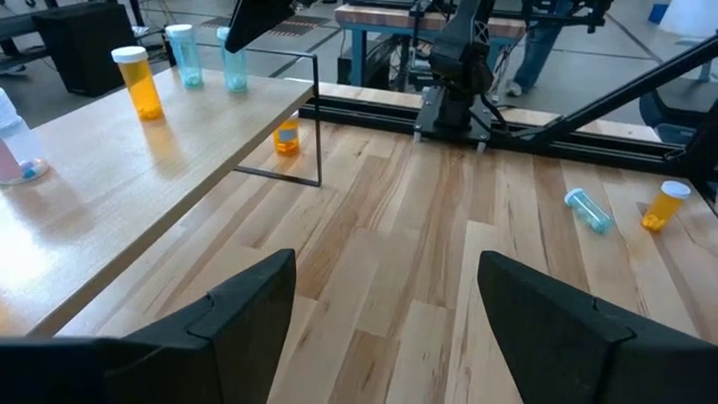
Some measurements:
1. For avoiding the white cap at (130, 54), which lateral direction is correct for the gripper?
Right
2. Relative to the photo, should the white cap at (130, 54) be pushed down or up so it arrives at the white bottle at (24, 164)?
Down
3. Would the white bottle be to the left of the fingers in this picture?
Yes
